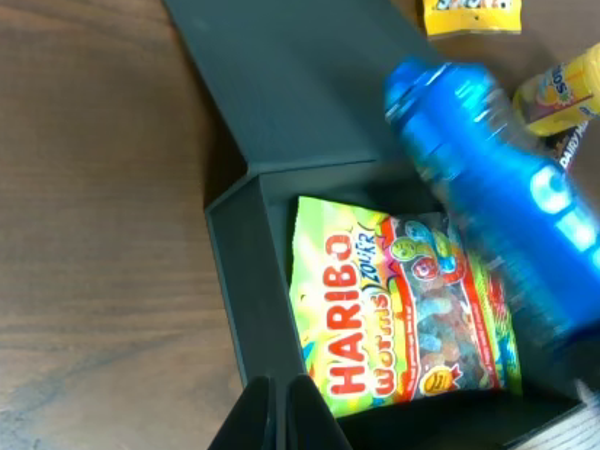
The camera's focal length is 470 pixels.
<question>Can you see whether the spot at (442, 304) or the spot at (359, 132) is farther from the camera? Reply in plain English.</question>
<answer>It's the spot at (442, 304).</answer>
<question>What's the camera's distance to the spot at (175, 124)? Reply in plain English.</question>
<answer>That's 30.0 cm.</answer>
<question>How far does the spot at (189, 174) lie from the point of view of this shot? Reply in plain English.</question>
<answer>About 29.8 cm.</answer>
<question>Guess how far the spot at (512, 346) is from the lens. Reply in plain English.</question>
<answer>Its depth is about 34.8 cm.</answer>
<question>how far away is the spot at (359, 132) from the spot at (22, 185)
Reply in plain English.</question>
<answer>About 19.0 cm, straight-line.</answer>
<question>Camera distance of the spot at (22, 185)? Reply in plain English.</question>
<answer>About 25.2 cm.</answer>
<question>Give me the range from the camera to the spot at (116, 87). Reply in plain English.</question>
<answer>I'd say 28.7 cm.</answer>
